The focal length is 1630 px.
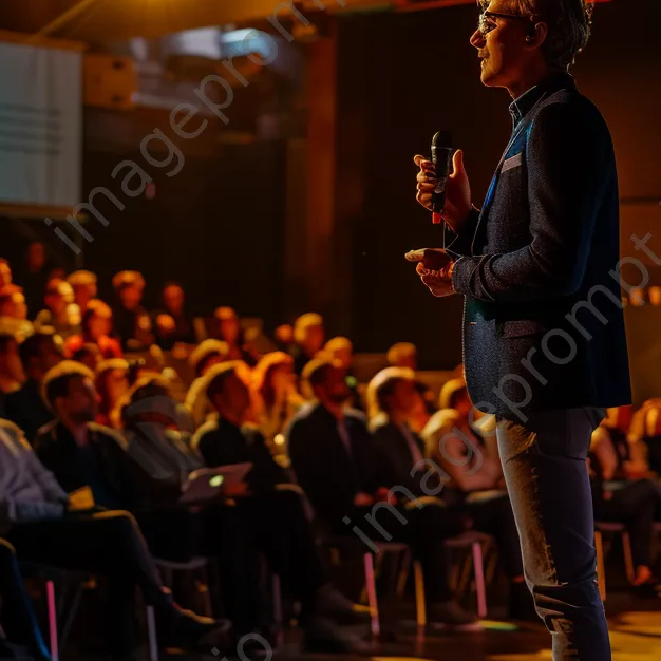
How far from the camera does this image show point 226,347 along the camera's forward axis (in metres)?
9.39

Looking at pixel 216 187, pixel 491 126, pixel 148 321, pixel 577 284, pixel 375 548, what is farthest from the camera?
pixel 216 187

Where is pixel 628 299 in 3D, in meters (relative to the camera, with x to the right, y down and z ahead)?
(2.24, -0.23, 12.36)

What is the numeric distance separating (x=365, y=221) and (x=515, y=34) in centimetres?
1190

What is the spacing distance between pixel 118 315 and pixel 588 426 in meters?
10.3

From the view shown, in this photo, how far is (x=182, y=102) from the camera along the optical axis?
52.7 feet

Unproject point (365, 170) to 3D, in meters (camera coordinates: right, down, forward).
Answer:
(0.32, -1.45, 14.83)

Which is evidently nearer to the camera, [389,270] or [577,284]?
[577,284]

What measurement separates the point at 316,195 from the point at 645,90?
339 cm

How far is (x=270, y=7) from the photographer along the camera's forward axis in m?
11.2

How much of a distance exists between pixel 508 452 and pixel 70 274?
11222 millimetres

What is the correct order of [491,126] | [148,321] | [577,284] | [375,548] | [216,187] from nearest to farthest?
1. [577,284]
2. [375,548]
3. [148,321]
4. [491,126]
5. [216,187]

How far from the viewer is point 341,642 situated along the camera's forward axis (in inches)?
263

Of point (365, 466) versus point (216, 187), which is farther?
point (216, 187)

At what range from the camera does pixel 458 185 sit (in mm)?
3064

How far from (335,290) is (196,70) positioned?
2.72 meters

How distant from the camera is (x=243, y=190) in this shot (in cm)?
1682

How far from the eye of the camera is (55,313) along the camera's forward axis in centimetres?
1072

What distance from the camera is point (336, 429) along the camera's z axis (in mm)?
7646

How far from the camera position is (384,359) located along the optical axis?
44.1 ft

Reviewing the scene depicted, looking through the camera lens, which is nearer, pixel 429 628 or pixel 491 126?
pixel 429 628

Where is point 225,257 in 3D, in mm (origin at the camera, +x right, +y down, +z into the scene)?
(-1083, -757, 16788)

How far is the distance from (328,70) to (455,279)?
1223 centimetres
